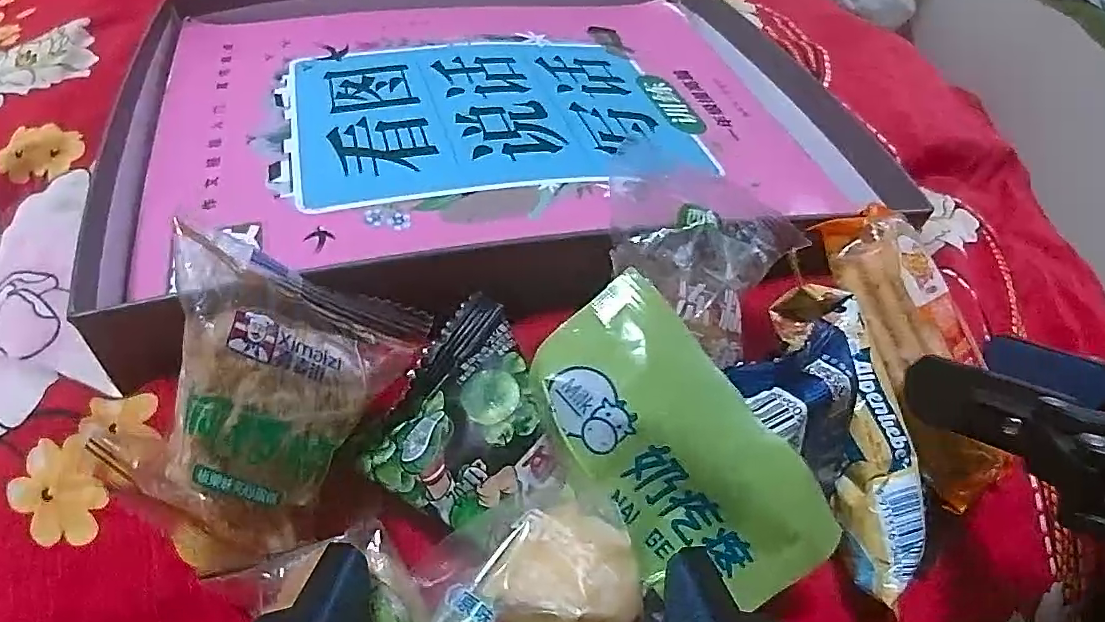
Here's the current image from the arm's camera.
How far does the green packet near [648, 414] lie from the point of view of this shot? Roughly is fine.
approx. 117 millimeters
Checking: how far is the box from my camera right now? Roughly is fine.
approx. 221 millimeters
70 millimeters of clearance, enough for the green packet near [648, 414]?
yep
